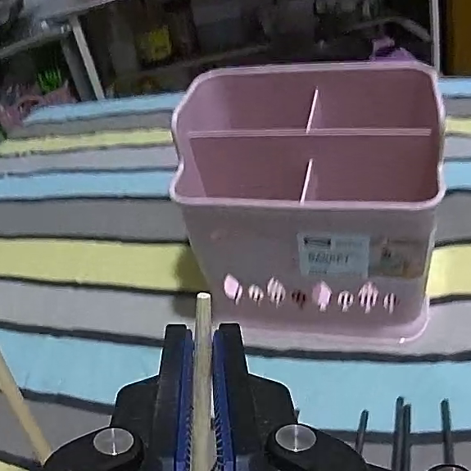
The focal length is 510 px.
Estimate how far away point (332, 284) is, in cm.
28.0
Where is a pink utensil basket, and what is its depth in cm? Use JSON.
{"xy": [306, 187], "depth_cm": 26.9}
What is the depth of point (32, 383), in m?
0.33
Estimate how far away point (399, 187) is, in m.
0.27
